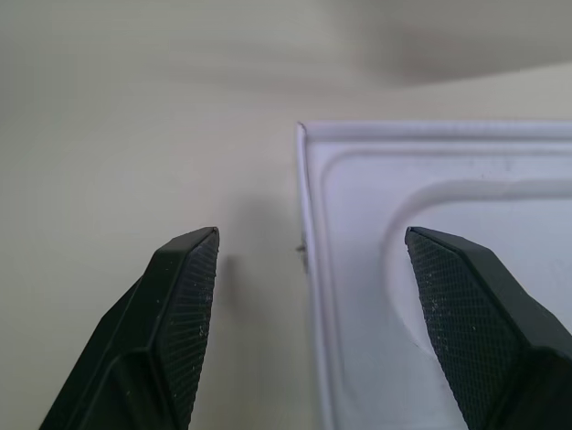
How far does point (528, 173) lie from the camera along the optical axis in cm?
12.9

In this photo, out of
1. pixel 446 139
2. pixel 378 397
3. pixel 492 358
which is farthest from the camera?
pixel 446 139

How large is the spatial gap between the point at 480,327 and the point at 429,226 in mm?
57

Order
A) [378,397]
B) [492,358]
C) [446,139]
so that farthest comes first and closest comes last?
[446,139]
[378,397]
[492,358]

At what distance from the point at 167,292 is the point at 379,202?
0.077 m

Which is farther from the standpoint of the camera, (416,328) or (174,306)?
(416,328)

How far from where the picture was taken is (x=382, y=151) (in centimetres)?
12.7

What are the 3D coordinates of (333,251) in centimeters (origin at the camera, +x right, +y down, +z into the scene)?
(1.4, 1.1, 11.0)

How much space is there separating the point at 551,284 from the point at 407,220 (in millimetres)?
50

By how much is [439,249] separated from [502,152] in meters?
0.071

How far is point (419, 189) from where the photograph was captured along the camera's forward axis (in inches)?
4.82

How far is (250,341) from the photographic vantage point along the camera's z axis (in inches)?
3.91

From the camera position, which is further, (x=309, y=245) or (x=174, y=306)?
(x=309, y=245)

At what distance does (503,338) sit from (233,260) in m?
0.074

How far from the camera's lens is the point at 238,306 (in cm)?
10.4

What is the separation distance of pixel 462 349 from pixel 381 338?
0.100ft

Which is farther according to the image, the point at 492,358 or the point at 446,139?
the point at 446,139

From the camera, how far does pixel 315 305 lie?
0.103 metres

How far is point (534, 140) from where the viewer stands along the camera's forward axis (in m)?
0.133

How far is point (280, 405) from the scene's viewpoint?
0.302 feet

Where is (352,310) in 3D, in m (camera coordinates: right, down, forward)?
(0.019, 0.027, 0.103)

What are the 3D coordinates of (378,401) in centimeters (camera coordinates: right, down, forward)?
(2.4, 4.9, 9.4)

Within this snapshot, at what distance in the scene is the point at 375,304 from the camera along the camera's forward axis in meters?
0.104
